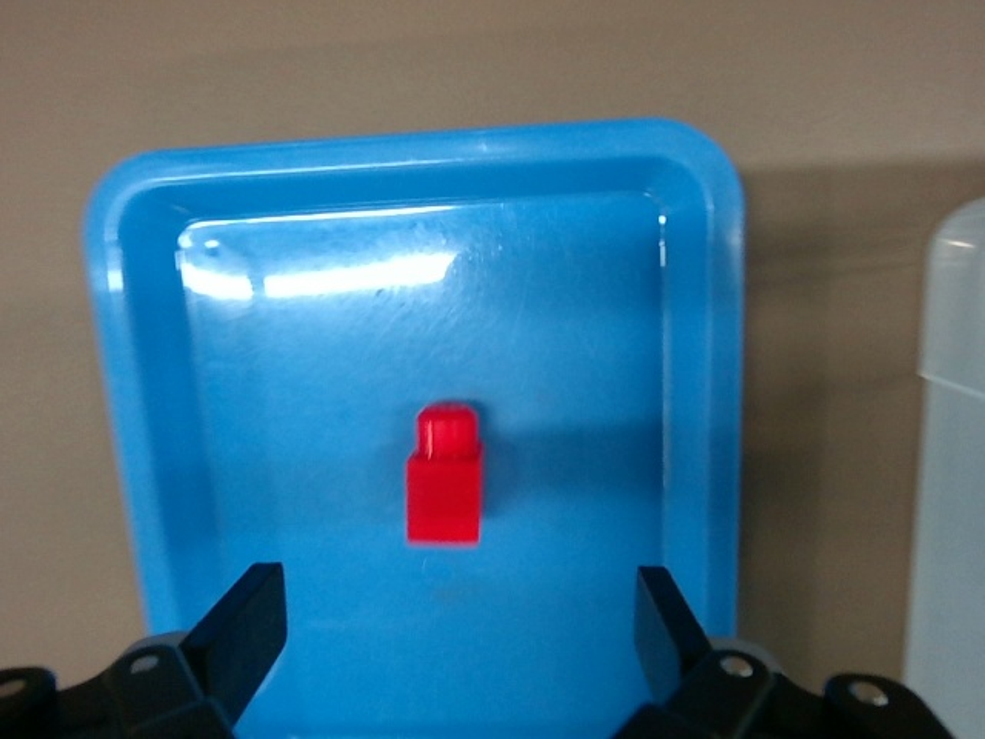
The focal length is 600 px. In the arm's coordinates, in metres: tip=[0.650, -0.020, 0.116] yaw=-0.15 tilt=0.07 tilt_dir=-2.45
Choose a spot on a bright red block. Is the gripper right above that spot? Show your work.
Bright red block: at (445, 478)
Going straight down, the gripper lands at: (481, 498)
Offset right in the image ≈ -0.014 m
Offset up in the image ≈ 0.009 m
Image right, in the arm's axes = (cos(yaw), sin(yaw)) = (cos(-0.15), sin(-0.15)) = (0.989, -0.149)
Image up, in the arm's axes = (-sin(yaw), cos(yaw)) = (0.149, 0.989)
Move = offset right × image right + offset up × image up = -0.014 × (0.989, -0.149) + 0.009 × (0.149, 0.989) = (-0.013, 0.011) m
Goal = tip + move = (0.650, -0.020) + (-0.013, 0.011) = (0.637, -0.009) m
Length of the move = √((-0.013)² + 0.011²) = 0.017 m
Lined up (within 0.02 m)? 0.017 < 0.02, so yes
